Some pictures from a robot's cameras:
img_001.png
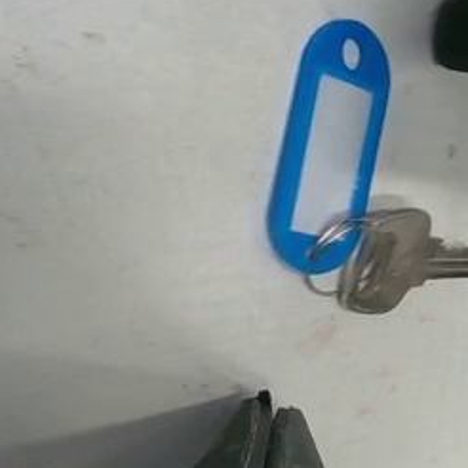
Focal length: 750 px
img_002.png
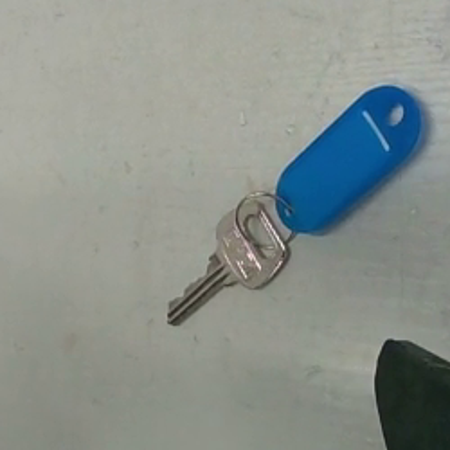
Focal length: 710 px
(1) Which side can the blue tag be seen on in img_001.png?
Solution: right
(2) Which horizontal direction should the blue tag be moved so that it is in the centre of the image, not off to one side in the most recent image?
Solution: left
